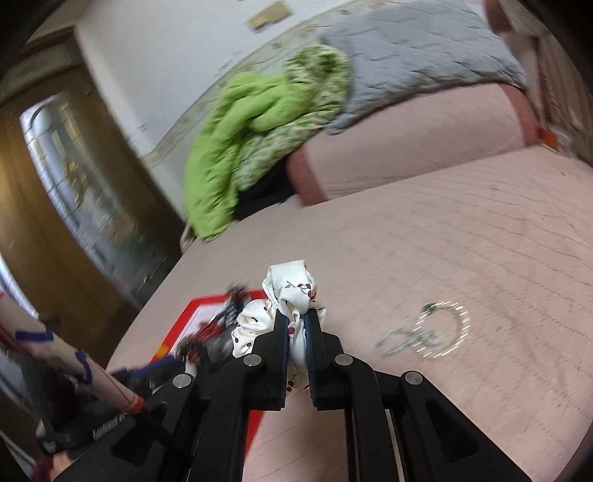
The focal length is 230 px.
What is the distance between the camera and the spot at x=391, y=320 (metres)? 0.236 m
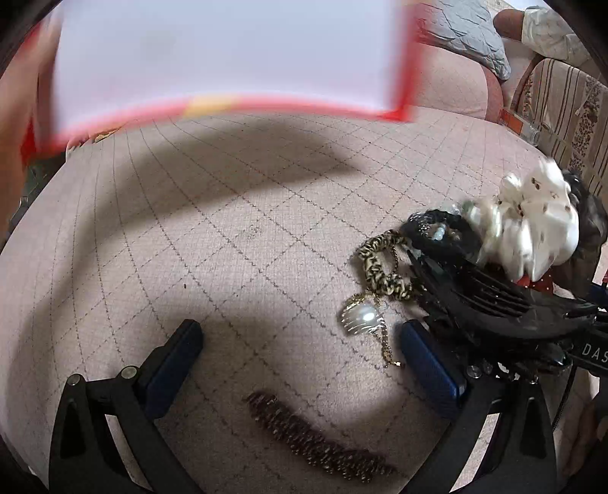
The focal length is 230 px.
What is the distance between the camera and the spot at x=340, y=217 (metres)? 0.163 m
